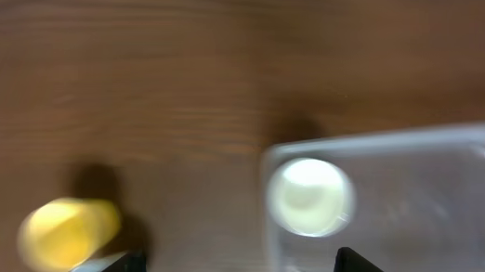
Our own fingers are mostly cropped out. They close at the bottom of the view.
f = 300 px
- gap between jaw tips and the yellow cup seen at (x=65, y=233), in millimeters? Format: JSON
- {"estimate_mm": 337}
